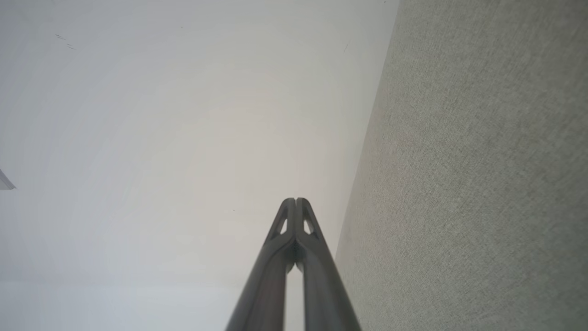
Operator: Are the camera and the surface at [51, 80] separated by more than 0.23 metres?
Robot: yes
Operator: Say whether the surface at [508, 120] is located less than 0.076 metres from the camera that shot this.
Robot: no
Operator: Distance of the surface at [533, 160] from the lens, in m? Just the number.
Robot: 0.111
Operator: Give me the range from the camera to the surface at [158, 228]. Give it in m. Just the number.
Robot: 0.670
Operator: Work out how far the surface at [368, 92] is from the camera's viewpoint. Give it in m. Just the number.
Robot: 0.552
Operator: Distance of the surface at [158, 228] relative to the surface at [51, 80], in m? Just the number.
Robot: 0.442
